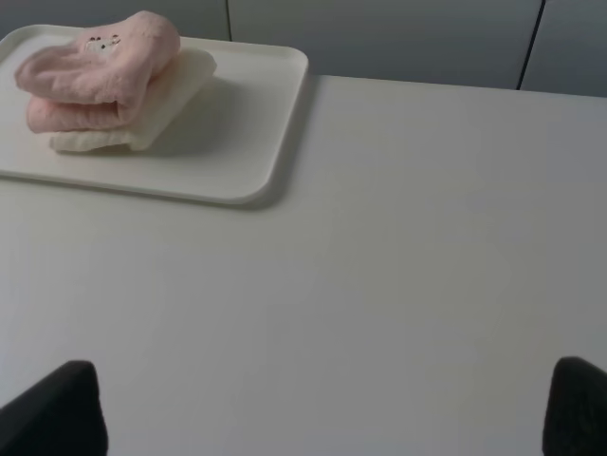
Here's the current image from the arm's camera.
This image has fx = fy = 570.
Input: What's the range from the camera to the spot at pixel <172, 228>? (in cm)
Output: Around 48.5 cm.
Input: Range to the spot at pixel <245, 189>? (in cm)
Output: Depth: 51.5 cm.
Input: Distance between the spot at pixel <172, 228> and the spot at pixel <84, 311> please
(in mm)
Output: Looks like 97 mm.
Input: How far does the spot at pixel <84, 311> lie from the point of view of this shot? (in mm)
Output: Somewhere near 432 mm.
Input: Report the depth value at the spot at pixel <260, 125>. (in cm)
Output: It's 57.3 cm away.
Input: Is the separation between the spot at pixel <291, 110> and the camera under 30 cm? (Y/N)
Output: N
